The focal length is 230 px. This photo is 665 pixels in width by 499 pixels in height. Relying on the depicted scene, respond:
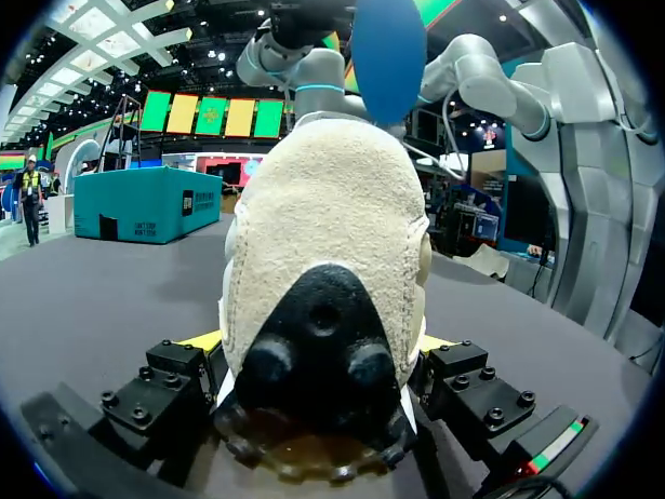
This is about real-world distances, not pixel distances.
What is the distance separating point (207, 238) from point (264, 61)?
0.357 meters

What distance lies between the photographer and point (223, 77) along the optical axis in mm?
4058

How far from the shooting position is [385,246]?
0.218 feet

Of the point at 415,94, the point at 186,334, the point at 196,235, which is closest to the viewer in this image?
the point at 186,334

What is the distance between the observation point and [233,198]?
2.884m

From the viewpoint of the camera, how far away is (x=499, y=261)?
63.67 inches

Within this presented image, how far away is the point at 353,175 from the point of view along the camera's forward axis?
7.1cm

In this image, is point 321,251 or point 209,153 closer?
point 321,251

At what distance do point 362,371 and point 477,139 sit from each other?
242.24 inches

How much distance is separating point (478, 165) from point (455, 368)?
19.064 feet

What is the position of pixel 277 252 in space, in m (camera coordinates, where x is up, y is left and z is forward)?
(-0.001, 0.016, 0.065)

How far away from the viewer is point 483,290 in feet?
0.959

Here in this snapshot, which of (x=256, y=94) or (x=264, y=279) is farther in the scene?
(x=256, y=94)

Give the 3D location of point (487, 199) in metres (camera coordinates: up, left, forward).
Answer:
(1.095, -3.365, 4.072)

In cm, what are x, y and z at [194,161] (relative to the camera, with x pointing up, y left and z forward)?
(213.6, 331.6, 449.4)

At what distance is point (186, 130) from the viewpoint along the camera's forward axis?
4218 mm

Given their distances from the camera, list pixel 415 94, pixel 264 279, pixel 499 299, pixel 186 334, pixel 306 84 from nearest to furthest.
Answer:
1. pixel 264 279
2. pixel 186 334
3. pixel 415 94
4. pixel 499 299
5. pixel 306 84

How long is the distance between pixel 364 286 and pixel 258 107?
5.722 m

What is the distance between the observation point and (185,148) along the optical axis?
4.368 metres

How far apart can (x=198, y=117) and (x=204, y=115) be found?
179 mm

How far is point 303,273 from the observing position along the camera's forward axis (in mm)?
61

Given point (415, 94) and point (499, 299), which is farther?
point (499, 299)

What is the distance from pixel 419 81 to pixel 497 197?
16.913ft
